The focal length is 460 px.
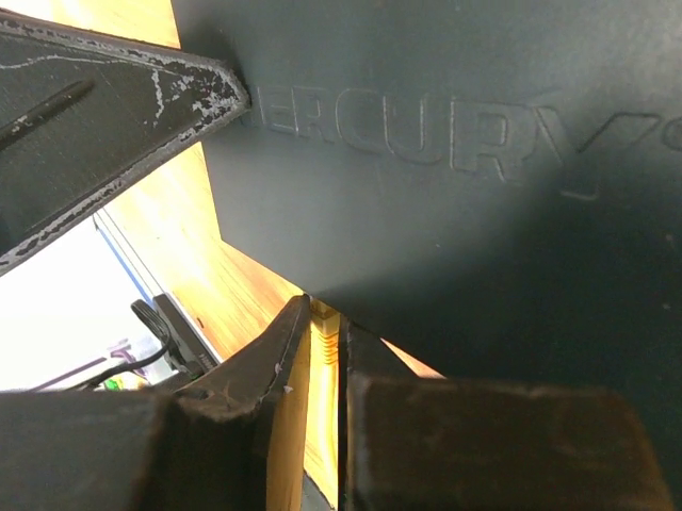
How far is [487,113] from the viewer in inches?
2.60

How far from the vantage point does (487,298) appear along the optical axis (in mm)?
79

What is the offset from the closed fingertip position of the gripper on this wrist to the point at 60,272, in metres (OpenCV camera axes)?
(-0.330, 0.003, 0.392)

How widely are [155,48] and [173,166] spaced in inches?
6.23

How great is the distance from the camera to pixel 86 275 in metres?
0.566

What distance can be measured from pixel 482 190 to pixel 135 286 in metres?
0.454

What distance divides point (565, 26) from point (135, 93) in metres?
0.094

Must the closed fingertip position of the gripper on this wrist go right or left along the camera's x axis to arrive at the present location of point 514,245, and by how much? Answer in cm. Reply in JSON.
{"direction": "right", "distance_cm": 3.4}

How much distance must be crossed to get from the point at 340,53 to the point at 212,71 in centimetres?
4.1

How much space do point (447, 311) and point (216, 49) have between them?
0.296 feet

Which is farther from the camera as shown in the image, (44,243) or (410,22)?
(44,243)

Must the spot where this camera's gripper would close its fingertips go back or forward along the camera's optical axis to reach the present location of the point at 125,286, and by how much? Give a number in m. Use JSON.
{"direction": "forward", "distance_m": 0.373}

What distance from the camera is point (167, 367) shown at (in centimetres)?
38.4

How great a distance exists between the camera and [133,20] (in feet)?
0.739

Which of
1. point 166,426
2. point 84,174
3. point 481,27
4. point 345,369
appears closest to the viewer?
point 166,426

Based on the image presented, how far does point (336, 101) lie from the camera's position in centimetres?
9.1

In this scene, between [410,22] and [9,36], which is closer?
[410,22]

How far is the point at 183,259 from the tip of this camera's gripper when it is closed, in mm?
185

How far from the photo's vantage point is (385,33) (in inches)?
2.98

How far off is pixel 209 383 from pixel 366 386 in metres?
0.052

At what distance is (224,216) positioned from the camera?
0.155 meters

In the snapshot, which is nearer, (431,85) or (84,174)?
(431,85)

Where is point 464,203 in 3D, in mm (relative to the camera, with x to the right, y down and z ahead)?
(20, -9, 76)

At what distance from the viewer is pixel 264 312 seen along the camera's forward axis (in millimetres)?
226

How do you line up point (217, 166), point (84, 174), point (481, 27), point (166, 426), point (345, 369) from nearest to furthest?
point (166, 426), point (481, 27), point (345, 369), point (84, 174), point (217, 166)

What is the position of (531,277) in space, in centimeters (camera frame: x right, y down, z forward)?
(2.9, 0.3, 7.0)

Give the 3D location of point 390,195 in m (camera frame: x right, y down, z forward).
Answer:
(0.010, -0.012, 0.089)
